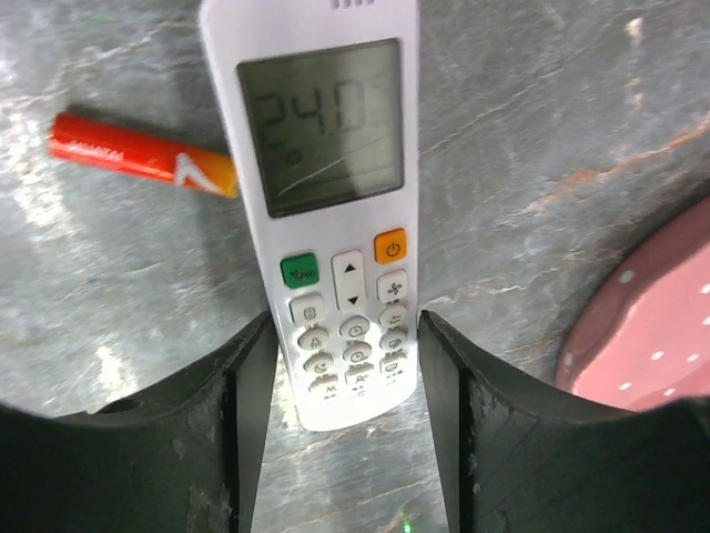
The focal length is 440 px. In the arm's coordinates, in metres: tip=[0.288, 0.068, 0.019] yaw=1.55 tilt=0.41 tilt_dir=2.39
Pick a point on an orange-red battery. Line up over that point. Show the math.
Orange-red battery: at (84, 141)
Spot straight below the gripper: (346, 320)
Offset right in the image ≈ -0.061 m
Offset up in the image ≈ 0.068 m
Image right, in the arm's axes = (cos(yaw), sin(yaw)) = (cos(1.55), sin(1.55)) = (0.021, 1.000)
Image up, in the arm's axes = (-sin(yaw), cos(yaw)) = (-1.000, 0.021)
Move = offset right × image right + offset up × image up = -0.061 × (0.021, 1.000) + 0.068 × (-1.000, 0.021) = (-0.069, -0.060) m
New position = tip + move = (0.288, 0.068) + (-0.069, -0.060) = (0.219, 0.008) m
Length of the move = √((-0.069)² + (-0.060)²) = 0.091 m
Lined up before moving (within 0.02 m)? 0.091 ≥ 0.02, so no
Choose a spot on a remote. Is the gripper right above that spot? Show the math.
Remote: at (316, 77)
Spot straight below the gripper: (346, 320)
Offset right in the image ≈ -0.010 m
Offset up in the image ≈ 0.080 m
Image right, in the arm's axes = (cos(yaw), sin(yaw)) = (cos(1.55), sin(1.55)) = (0.021, 1.000)
Image up, in the arm's axes = (-sin(yaw), cos(yaw)) = (-1.000, 0.021)
Move = offset right × image right + offset up × image up = -0.010 × (0.021, 1.000) + 0.080 × (-1.000, 0.021) = (-0.080, -0.008) m
New position = tip + move = (0.288, 0.068) + (-0.080, -0.008) = (0.208, 0.060) m
Length of the move = √((-0.080)² + (-0.008)²) = 0.080 m
Lined up (within 0.02 m)? 0.080 ≥ 0.02, so no
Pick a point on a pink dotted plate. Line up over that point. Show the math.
Pink dotted plate: at (637, 349)
Spot straight below the gripper: (346, 320)
Offset right in the image ≈ 0.157 m
Offset up in the image ≈ -0.061 m
Image right, in the arm's axes = (cos(yaw), sin(yaw)) = (cos(1.55), sin(1.55)) = (0.021, 1.000)
Image up, in the arm's axes = (-sin(yaw), cos(yaw)) = (-1.000, 0.021)
Move = offset right × image right + offset up × image up = 0.157 × (0.021, 1.000) + (-0.061) × (-1.000, 0.021) = (0.064, 0.156) m
New position = tip + move = (0.288, 0.068) + (0.064, 0.156) = (0.352, 0.224) m
Length of the move = √(0.064² + 0.156²) = 0.169 m
Lined up before moving (within 0.02 m)? 0.169 ≥ 0.02, so no
